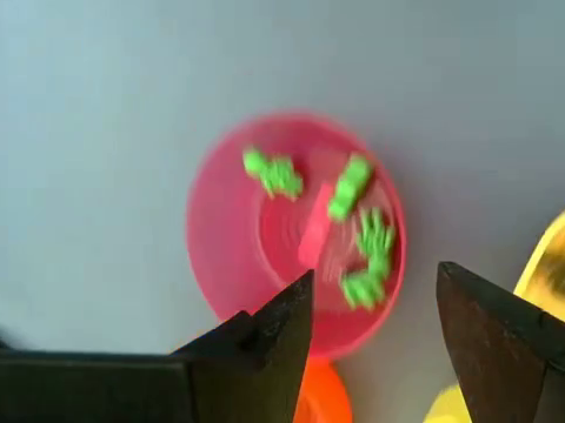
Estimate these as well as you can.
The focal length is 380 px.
Question: How far apart are the jaw tips and the pink bowl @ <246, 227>? Tell me briefly.
Answer: I estimate 5.4 inches.

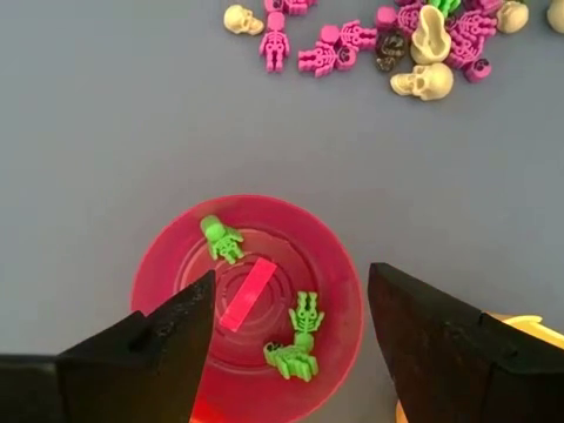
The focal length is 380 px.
Question: How far apart are the jaw tips and the cream skull @ <425, 84>? Tell me briefly.
Answer: I estimate 6.9 inches.

